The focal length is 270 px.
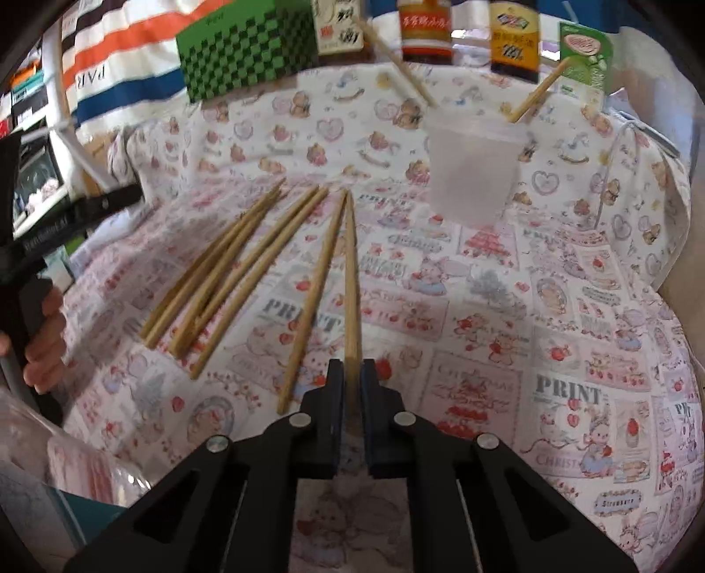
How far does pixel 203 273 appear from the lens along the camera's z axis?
20.2 cm

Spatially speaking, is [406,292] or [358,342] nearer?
[358,342]

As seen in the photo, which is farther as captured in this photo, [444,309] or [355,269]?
[355,269]

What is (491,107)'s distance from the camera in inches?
7.75

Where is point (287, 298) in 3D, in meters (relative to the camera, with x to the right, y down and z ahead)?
(-0.042, 0.001, 0.178)

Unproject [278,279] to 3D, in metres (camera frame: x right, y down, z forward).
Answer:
(-0.052, -0.013, 0.192)

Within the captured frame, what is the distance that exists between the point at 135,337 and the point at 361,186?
27.6 cm

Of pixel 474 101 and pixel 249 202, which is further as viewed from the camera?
pixel 249 202

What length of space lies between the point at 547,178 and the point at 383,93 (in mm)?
206

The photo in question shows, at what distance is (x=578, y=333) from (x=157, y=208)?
59.6cm

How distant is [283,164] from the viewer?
33.8cm

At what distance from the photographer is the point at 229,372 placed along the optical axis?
0.139 meters

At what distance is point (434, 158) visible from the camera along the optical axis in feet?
0.675

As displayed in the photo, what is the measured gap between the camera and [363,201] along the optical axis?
26.7 cm

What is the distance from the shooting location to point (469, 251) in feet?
0.657

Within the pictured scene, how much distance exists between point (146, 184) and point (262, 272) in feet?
1.593

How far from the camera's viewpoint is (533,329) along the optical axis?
14.3cm

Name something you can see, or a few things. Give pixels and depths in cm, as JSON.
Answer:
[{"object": "frosted plastic cup", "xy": [474, 172], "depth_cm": 18.6}]
